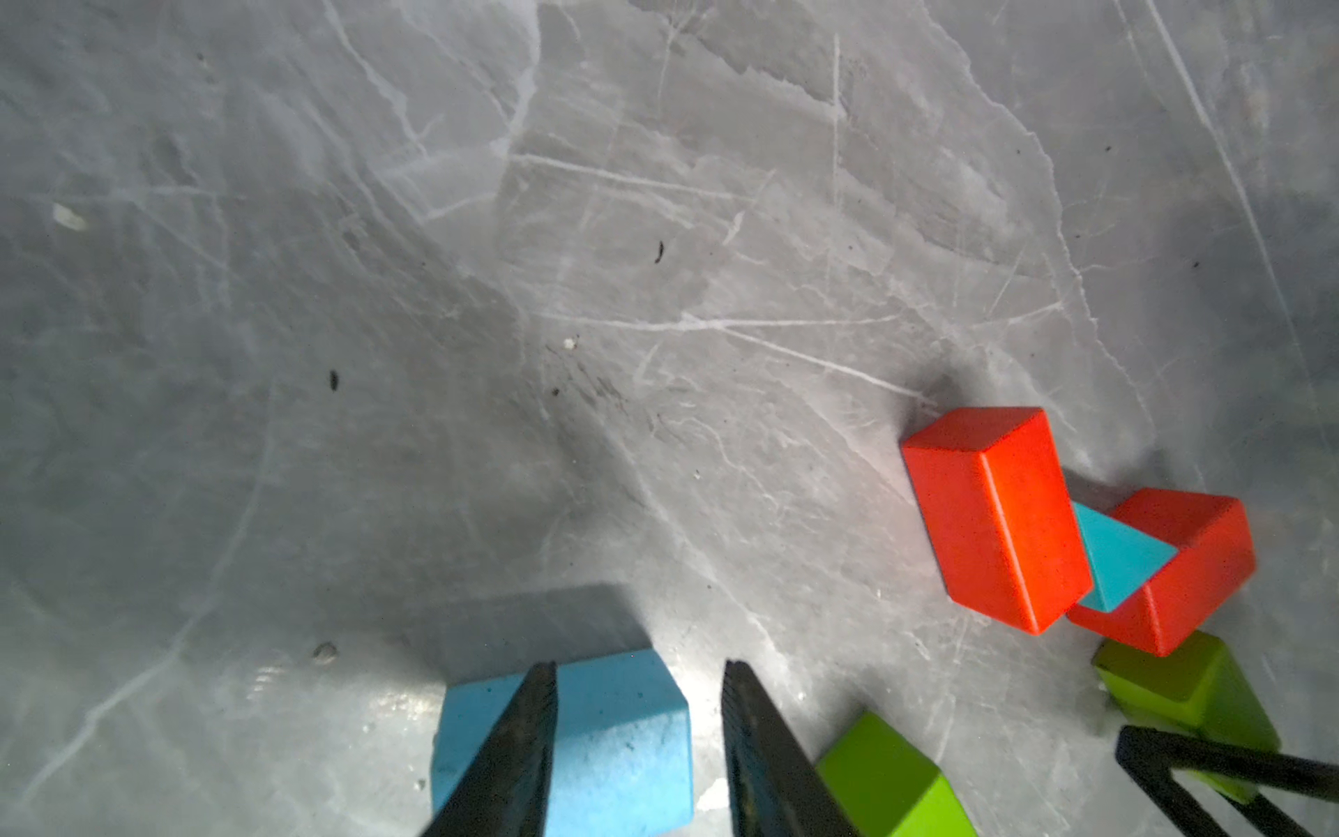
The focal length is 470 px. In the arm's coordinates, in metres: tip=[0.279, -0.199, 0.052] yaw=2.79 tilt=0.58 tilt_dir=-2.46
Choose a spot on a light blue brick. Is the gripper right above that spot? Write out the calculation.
Light blue brick: at (1127, 556)
Going straight down, the gripper lands at: (610, 609)
Error right in the image ≈ 0.166 m
Error up in the image ≈ 0.009 m
Image right, in the arm's axes = (cos(yaw), sin(yaw)) = (cos(2.79), sin(2.79)) = (-0.939, 0.344)
Image up, in the arm's axes = (-sin(yaw), cos(yaw)) = (-0.344, -0.939)
Move = error right * image right + error up * image up = 0.166 * (-0.939, 0.344) + 0.009 * (-0.344, -0.939) = (-0.159, 0.049) m
New position = tip + move = (0.279, -0.199) + (-0.159, 0.049) = (0.120, -0.150) m
Length of the move = sqrt((-0.159)^2 + 0.049^2) = 0.166 m
Lined up (within 0.02 m)? 0.166 >= 0.02, so no
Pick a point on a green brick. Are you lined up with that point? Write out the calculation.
Green brick: at (890, 789)
Going straight down, the gripper lands at: (610, 609)
Error right in the image ≈ 0.078 m
Error up in the image ≈ -0.049 m
Image right, in the arm's axes = (cos(yaw), sin(yaw)) = (cos(2.79), sin(2.79)) = (-0.939, 0.344)
Image up, in the arm's axes = (-sin(yaw), cos(yaw)) = (-0.344, -0.939)
Move = error right * image right + error up * image up = 0.078 * (-0.939, 0.344) + (-0.049) * (-0.344, -0.939) = (-0.056, 0.073) m
New position = tip + move = (0.279, -0.199) + (-0.056, 0.073) = (0.223, -0.126) m
Length of the move = sqrt((-0.056)^2 + 0.073^2) = 0.092 m
Lined up (within 0.02 m)? 0.092 >= 0.02, so no
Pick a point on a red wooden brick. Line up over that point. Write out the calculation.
Red wooden brick: at (983, 463)
Going straight down, the gripper lands at: (610, 609)
Error right in the image ≈ 0.103 m
Error up in the image ≈ 0.039 m
Image right, in the arm's axes = (cos(yaw), sin(yaw)) = (cos(2.79), sin(2.79)) = (-0.939, 0.344)
Image up, in the arm's axes = (-sin(yaw), cos(yaw)) = (-0.344, -0.939)
Move = error right * image right + error up * image up = 0.103 * (-0.939, 0.344) + 0.039 * (-0.344, -0.939) = (-0.110, -0.001) m
New position = tip + move = (0.279, -0.199) + (-0.110, -0.001) = (0.169, -0.200) m
Length of the move = sqrt((-0.110)^2 + (-0.001)^2) = 0.110 m
Already lined up (within 0.02 m)? 0.110 >= 0.02, so no
